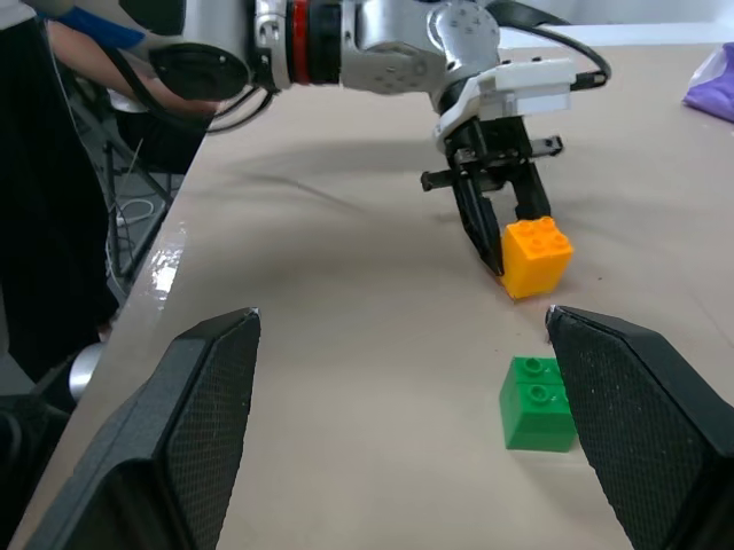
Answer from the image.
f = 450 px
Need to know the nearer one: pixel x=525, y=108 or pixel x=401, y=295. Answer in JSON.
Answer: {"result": "pixel x=525, y=108"}
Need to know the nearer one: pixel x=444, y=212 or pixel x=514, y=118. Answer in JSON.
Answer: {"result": "pixel x=514, y=118"}
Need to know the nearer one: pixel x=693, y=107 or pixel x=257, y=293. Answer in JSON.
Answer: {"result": "pixel x=257, y=293"}
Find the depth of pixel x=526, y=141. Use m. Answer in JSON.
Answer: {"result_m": 0.298}
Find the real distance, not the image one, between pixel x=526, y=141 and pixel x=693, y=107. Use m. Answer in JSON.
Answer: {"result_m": 0.348}
